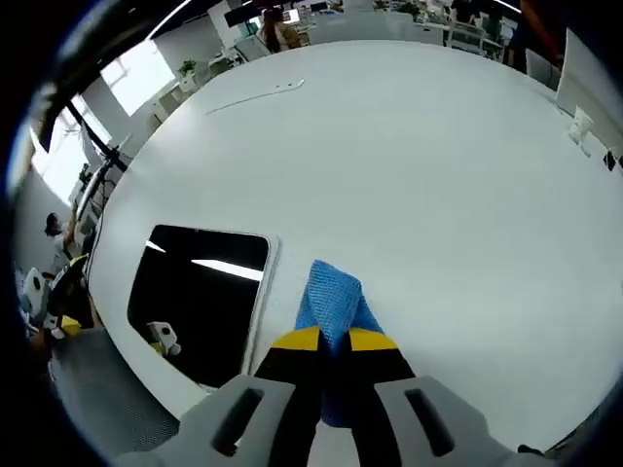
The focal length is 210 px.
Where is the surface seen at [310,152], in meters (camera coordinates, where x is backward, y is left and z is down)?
(-0.229, 0.014, -0.101)

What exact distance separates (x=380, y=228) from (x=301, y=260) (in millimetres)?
71

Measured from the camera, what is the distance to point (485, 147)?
18.4 cm

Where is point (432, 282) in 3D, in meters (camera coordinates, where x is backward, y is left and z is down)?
(-0.136, -0.084, 0.034)

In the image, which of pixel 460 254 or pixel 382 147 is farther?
pixel 382 147

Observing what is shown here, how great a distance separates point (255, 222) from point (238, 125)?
252 mm

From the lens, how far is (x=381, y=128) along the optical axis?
0.227m

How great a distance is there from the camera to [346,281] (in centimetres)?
10.9

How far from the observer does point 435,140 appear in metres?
0.202

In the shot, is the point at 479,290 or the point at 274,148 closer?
the point at 479,290

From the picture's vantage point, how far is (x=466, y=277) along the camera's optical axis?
131mm

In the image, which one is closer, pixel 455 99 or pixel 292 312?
pixel 292 312

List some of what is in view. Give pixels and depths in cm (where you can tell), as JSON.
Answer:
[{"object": "round white table", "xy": [438, 165], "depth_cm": 18.4}, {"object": "blue cloth", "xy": [330, 297], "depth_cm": 10.3}, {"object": "mirror", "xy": [200, 302]}]

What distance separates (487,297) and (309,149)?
0.798ft

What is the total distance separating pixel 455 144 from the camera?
0.194m

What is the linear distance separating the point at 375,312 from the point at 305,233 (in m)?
0.088

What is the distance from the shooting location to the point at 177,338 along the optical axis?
5.82 inches

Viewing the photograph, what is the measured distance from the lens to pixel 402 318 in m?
0.130
